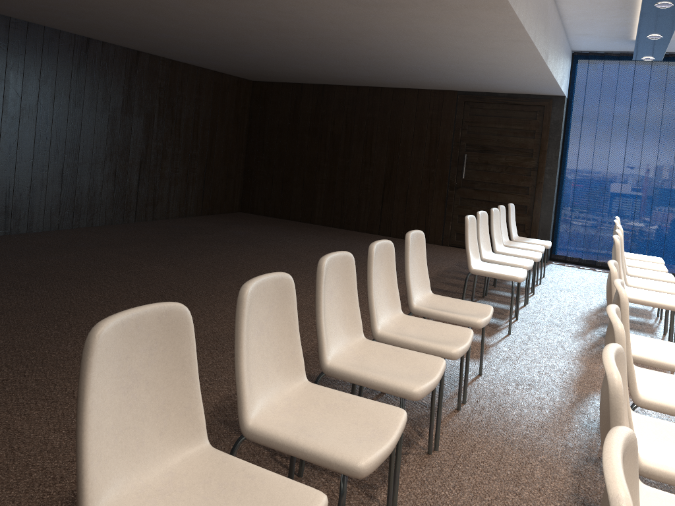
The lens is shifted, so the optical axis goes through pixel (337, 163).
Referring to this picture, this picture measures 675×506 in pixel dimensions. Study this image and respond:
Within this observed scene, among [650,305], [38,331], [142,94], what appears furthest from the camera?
[142,94]

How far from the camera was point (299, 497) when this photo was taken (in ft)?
4.87

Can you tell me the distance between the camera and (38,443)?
245 centimetres

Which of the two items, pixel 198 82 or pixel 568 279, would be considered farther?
pixel 198 82

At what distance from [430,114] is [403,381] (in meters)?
7.24

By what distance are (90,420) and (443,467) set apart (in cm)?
179

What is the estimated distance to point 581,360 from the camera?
424 cm

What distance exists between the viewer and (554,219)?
344 inches

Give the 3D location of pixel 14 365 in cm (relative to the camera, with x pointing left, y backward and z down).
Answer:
(178, -319, 112)

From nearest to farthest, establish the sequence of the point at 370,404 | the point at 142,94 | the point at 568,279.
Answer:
the point at 370,404, the point at 568,279, the point at 142,94

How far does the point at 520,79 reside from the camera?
7244mm

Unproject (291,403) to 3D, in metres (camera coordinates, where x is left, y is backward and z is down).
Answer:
(0.16, -2.05, 0.85)

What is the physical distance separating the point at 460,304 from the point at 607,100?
5917mm

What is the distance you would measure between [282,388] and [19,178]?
229 inches

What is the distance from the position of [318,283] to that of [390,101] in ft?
24.0

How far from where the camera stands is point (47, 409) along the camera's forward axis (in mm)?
2747

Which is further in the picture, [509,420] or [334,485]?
[509,420]

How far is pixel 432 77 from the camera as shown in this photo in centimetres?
787

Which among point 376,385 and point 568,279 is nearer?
point 376,385

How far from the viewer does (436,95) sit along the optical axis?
9225mm

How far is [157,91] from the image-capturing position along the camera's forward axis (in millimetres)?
8562

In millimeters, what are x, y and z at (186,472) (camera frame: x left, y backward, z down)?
(410, -1567, 836)

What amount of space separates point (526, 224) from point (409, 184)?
1902 millimetres
